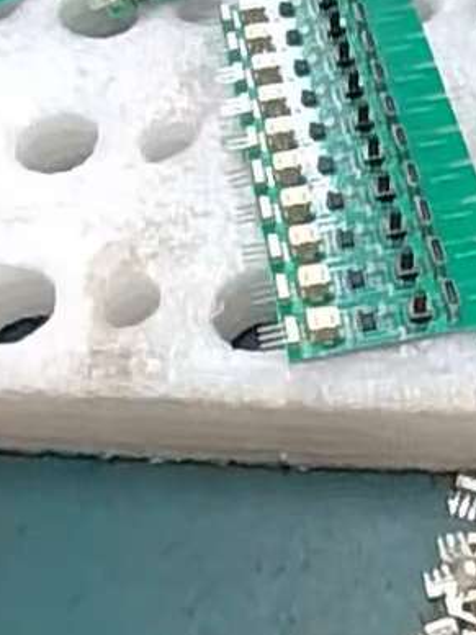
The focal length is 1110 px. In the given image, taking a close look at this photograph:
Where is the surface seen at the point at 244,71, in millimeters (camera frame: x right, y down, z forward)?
(2, -76, 341)

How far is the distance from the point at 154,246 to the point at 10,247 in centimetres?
4.2

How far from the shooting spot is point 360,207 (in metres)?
0.306

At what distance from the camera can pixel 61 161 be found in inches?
13.37

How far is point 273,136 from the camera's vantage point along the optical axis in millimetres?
321

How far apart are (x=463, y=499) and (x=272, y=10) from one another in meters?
0.169

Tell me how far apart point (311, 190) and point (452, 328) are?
58 mm

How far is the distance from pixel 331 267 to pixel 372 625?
91 mm

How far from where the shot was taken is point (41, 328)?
30.2cm

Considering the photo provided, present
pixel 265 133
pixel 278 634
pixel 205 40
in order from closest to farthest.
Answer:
1. pixel 278 634
2. pixel 265 133
3. pixel 205 40

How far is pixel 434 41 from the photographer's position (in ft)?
1.149

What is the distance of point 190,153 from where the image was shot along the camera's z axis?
1.081ft

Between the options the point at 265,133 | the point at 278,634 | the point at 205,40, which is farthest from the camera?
the point at 205,40

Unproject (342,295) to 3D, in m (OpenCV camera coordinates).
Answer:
(0.027, -0.006, 0.289)

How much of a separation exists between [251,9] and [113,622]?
194 millimetres

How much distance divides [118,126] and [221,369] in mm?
98

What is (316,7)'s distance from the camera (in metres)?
0.354

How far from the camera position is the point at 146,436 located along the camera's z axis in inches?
11.71

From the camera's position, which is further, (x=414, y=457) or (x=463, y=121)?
(x=463, y=121)

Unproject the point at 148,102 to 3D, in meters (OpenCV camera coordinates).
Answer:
(-0.028, -0.067, 0.347)

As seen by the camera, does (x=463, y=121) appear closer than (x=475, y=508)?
No

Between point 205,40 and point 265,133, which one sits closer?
point 265,133

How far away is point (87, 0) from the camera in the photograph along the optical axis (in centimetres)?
37.3
